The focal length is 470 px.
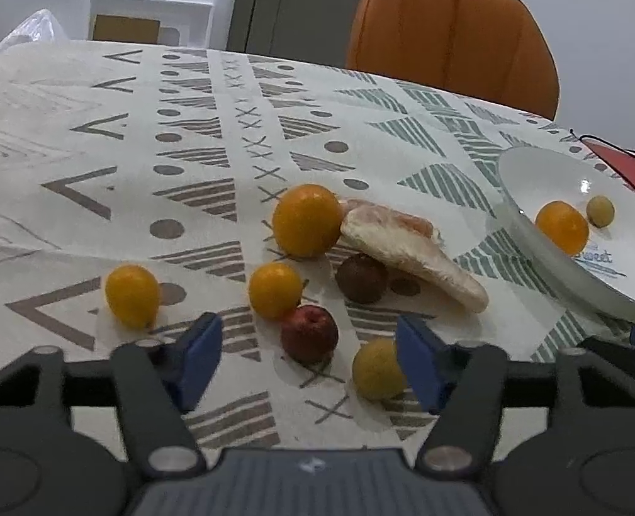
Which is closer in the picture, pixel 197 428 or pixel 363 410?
pixel 197 428

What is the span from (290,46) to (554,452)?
1783mm

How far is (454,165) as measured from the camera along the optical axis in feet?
1.259

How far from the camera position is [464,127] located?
18.45 inches

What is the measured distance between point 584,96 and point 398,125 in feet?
3.284

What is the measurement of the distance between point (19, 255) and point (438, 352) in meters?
0.195

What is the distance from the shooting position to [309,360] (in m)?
0.197

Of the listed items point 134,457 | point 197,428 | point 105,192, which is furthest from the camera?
point 105,192

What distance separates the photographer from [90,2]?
4.397 ft

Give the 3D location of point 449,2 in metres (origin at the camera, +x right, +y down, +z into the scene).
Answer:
(0.253, -0.475, 0.761)

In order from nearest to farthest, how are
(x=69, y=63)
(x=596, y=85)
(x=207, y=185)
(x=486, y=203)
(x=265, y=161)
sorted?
(x=207, y=185) → (x=265, y=161) → (x=486, y=203) → (x=69, y=63) → (x=596, y=85)

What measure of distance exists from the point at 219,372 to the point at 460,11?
84.6 centimetres

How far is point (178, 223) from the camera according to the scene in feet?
0.817

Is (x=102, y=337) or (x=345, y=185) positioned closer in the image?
(x=102, y=337)

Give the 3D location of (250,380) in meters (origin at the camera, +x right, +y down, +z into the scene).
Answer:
(-0.027, 0.050, 0.186)

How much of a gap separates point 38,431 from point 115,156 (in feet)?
0.810

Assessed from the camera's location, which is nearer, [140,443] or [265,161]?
[140,443]

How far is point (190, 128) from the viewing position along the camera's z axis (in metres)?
0.325

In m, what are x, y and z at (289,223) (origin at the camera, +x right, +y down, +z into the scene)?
(-0.014, -0.017, 0.238)

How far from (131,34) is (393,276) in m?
1.595

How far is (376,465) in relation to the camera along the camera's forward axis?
61 millimetres

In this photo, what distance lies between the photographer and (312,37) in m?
1.627

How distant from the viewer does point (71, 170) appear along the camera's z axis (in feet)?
0.822
